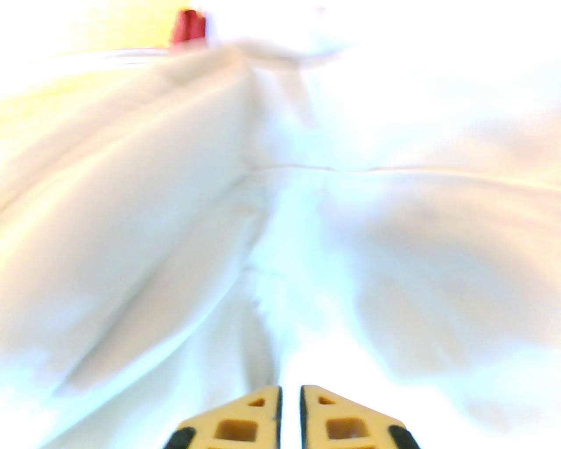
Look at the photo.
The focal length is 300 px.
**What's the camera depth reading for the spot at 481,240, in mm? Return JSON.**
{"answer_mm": 74}

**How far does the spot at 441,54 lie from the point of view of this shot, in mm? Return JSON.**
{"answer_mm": 71}

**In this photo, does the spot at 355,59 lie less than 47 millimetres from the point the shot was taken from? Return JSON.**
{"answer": false}

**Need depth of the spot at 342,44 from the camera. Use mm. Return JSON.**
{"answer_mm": 107}

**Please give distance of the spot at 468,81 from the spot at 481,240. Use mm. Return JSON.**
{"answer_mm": 50}

